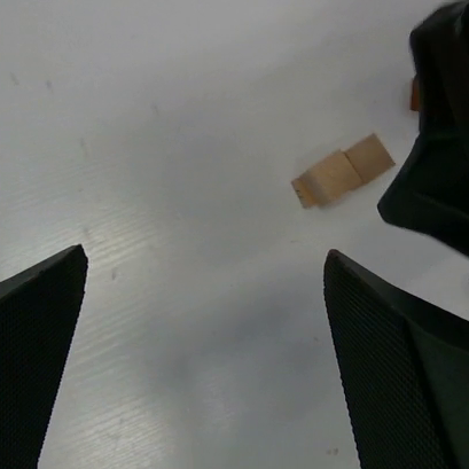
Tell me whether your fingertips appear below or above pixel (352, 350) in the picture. In the picture, the fingertips are above pixel (352, 350).
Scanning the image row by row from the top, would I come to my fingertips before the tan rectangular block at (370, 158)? No.
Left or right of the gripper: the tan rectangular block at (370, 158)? The answer is right.
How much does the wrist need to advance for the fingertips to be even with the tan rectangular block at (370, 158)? Around 15.6 centimeters forward.
